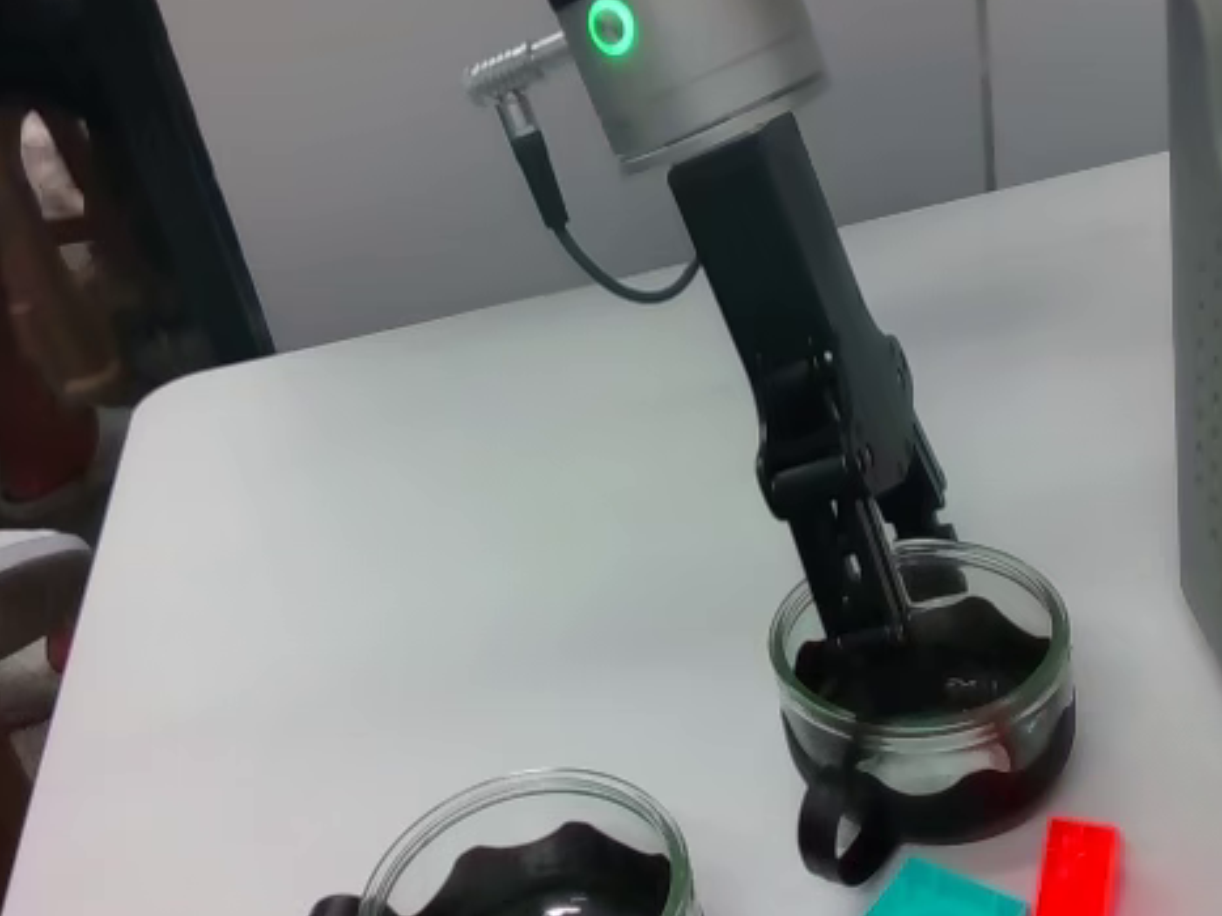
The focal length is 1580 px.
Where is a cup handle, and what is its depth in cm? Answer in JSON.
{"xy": [833, 796], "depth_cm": 38.1}
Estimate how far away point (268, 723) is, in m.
0.491
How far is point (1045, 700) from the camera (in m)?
0.377
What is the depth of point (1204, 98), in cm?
33.3
